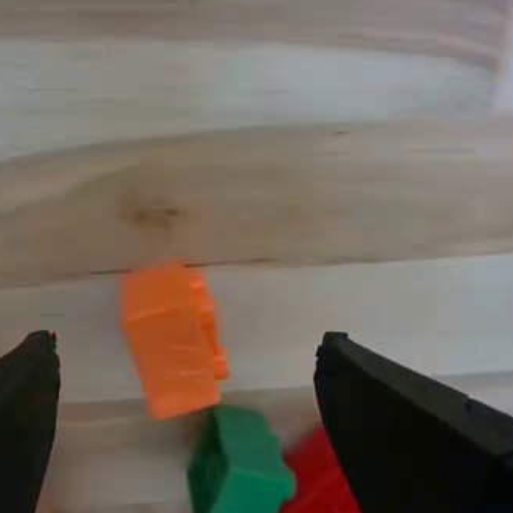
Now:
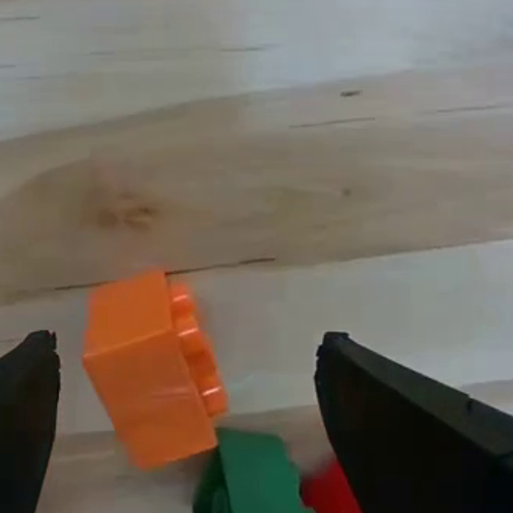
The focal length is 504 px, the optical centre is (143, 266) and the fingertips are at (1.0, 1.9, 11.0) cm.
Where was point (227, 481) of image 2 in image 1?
[221, 443]
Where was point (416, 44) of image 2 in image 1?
[390, 100]
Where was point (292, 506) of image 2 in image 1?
[276, 467]
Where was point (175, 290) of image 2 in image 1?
[192, 279]
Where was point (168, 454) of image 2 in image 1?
[180, 405]
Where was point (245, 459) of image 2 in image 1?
[238, 428]
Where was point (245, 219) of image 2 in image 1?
[251, 225]
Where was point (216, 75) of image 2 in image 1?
[233, 110]
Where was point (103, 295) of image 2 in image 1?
[132, 279]
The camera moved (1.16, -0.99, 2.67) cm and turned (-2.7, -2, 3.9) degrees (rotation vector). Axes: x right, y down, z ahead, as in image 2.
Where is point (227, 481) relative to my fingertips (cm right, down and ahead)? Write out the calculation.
Same point in image 1: (221, 443)
Lens distortion: small
Without the rotation = (221, 443) rotated by (2.7, 2, -3.9) degrees = (249, 412)
Disparity in y = 412 - 481 = -69 px
Pixels from centre = 412 - 266 = 146 px
Depth = (focal length * move down - pixels from centre * move ahead) / disparity = (504 * (-0.99) - 146 * 2.67) / (-69) = (-498.96 - 389.82) / (-69) = -888.78 / (-69) = 12.9 cm
Right of the camera = (x - centre x) * depth / focal length = (227 - 143) * 12.9 / 504 = 2.2 cm
Down from the camera = (y - centre y) * depth / focal length = (481 - 266) * 12.9 / 504 = 5.5 cm
From the fingertips = (right, down, depth) - fingertips = (2.2, 5.5, 12.9) - (1.0, 1.9, 11.0) = (1.2, 3.6, 1.9) cm
Would the fingertips close on that exact spot? no
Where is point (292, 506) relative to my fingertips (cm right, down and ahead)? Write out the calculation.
Same point in image 1: (276, 467)
Lens distortion: small
Without the rotation = (276, 467) rotated by (2.7, 2, -3.9) degrees = (305, 432)
Disparity in y = 432 - 506 = -74 px
Pixels from centre = 432 - 266 = 166 px
Depth = (focal length * move down - pixels from centre * move ahead) / disparity = (504 * (-0.99) - 166 * 2.67) / (-74) = (-498.96 - 443.22) / (-74) = -942.18 / (-74) = 12.7 cm
Right of the camera = (x - centre x) * depth / focal length = (292 - 143) * 12.7 / 504 = 3.8 cm
Down from the camera = (y - centre y) * depth / focal length = (506 - 266) * 12.7 / 504 = 6.0 cm
From the fingertips = (right, down, depth) - fingertips = (3.8, 6.0, 12.7) - (1.0, 1.9, 11.0) = (2.8, 4.1, 1.7) cm
Would the fingertips close on that exact spot? no
